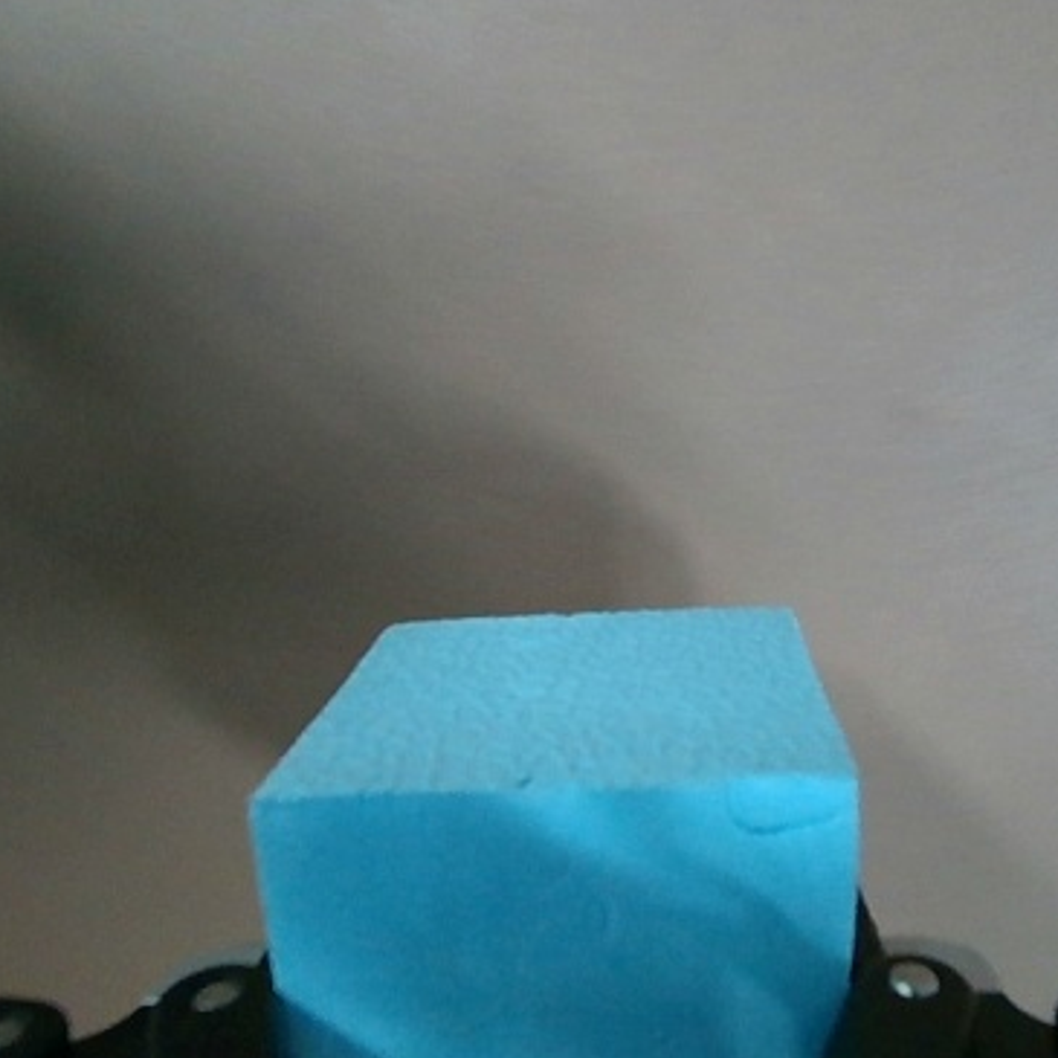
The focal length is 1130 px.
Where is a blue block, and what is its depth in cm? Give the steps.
Pixel: (560, 839)
Opposite edges: (262, 879), (856, 879)
Apparent span = 856 - 262 = 594 px
Real span ~ 5.7 cm
Distance = focal length * real span / apparent span = 1130 * 5.7 / 594 = 10.8 cm
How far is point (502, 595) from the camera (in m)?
0.218
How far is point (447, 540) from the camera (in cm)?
21.8
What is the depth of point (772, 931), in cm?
10.8
